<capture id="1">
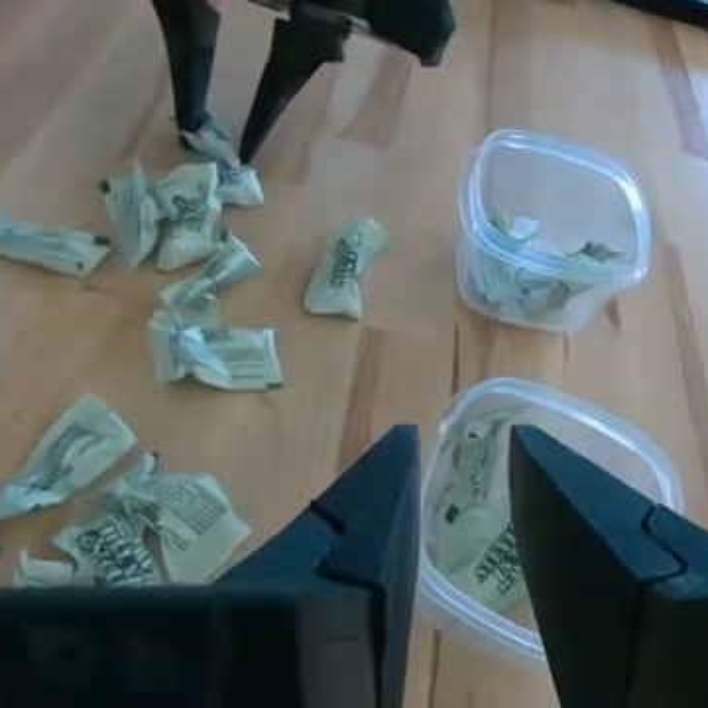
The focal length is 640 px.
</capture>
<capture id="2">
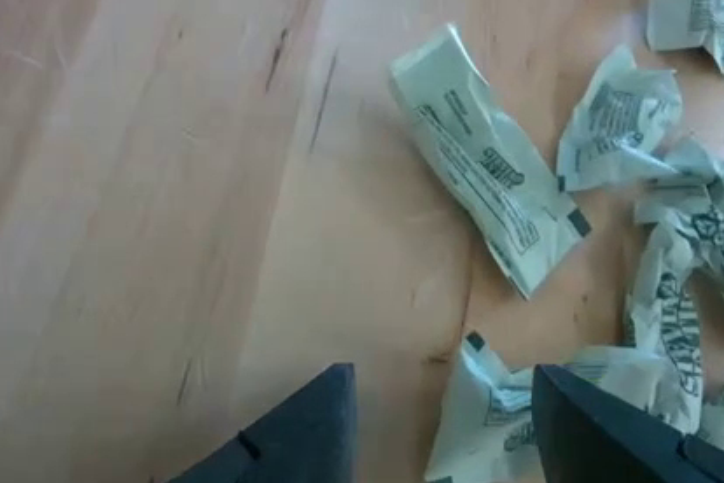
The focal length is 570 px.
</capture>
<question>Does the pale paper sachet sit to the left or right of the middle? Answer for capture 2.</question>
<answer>right</answer>
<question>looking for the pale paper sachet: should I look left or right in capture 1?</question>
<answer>left</answer>
